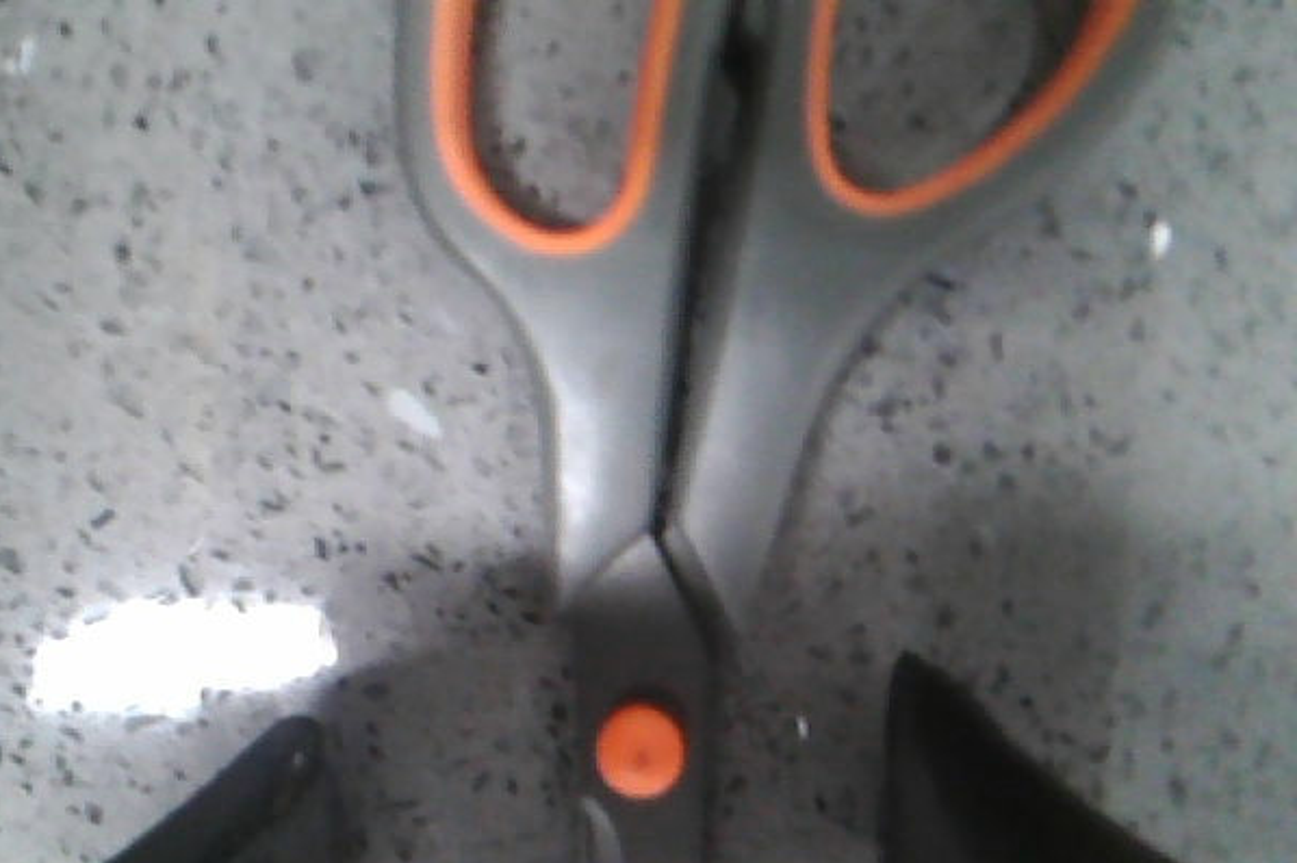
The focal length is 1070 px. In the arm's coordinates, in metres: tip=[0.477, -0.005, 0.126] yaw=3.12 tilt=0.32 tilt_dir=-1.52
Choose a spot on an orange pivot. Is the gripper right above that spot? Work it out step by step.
Orange pivot: pixel (638, 753)
Spot straight below the gripper: (624, 778)
Error right in the picture ≈ 0.001 m
Error up in the picture ≈ 0.003 m
Picture right, in the arm's axes = (cos(yaw), sin(yaw)) = (cos(3.12), sin(3.12)) = (-1.000, 0.022)
Picture up, in the arm's axes = (-sin(yaw), cos(yaw)) = (-0.022, -1.000)
Move = error right × picture right + error up × picture up = 0.001 × (-1.000, 0.022) + 0.003 × (-0.022, -1.000) = (-0.001, -0.003) m
New position = tip + move = (0.477, -0.005) + (-0.001, -0.003) = (0.476, -0.008) m
Distance to move = √((-0.001)² + (-0.003)²) = 0.003 m
Lined up (within 0.02 m)? 0.003 < 0.02, so yes
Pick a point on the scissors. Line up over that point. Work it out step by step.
Scissors: pixel (682, 417)
Spot straight below the gripper: (624, 778)
Error right in the picture ≈ 0.007 m
Error up in the picture ≈ 0.040 m
Picture right, in the arm's axes = (cos(yaw), sin(yaw)) = (cos(3.12), sin(3.12)) = (-1.000, 0.022)
Picture up, in the arm's axes = (-sin(yaw), cos(yaw)) = (-0.022, -1.000)
Move = error right × picture right + error up × picture up = 0.007 × (-1.000, 0.022) + 0.040 × (-0.022, -1.000) = (-0.008, -0.040) m
New position = tip + move = (0.477, -0.005) + (-0.008, -0.040) = (0.469, -0.045) m
Distance to move = √((-0.008)² + (-0.040)²) = 0.041 m
Lined up to begin with (within 0.02 m)? 0.041 ≥ 0.02, so no
